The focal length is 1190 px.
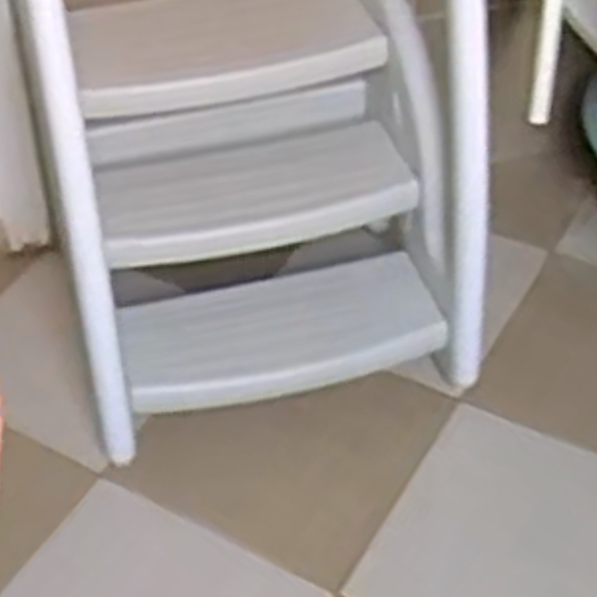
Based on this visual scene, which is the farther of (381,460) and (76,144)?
(381,460)

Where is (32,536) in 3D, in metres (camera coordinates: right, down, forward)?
(-0.281, 0.250, 1.267)

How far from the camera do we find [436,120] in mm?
1312

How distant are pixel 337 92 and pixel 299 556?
0.52m

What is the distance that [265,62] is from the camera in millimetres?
1394

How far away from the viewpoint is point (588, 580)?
1251 millimetres

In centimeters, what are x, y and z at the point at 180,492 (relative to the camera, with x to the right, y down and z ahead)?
(-13.1, 21.2, 132.6)

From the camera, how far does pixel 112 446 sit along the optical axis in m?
1.30

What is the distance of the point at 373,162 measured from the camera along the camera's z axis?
4.467 ft

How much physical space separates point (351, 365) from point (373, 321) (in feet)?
0.21

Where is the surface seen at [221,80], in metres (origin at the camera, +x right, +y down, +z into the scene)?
(-0.090, -0.258, 1.391)

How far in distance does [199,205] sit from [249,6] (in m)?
0.26

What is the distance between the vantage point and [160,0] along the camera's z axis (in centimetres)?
142.2

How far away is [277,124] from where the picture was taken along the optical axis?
1379mm

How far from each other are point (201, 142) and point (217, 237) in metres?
0.12

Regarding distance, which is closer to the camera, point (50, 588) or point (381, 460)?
point (50, 588)

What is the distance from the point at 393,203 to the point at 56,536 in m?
0.51

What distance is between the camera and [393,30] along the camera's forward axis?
1.31 metres

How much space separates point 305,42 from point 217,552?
0.58 m

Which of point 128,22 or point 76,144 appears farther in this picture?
point 128,22

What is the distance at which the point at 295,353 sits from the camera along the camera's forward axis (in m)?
1.35
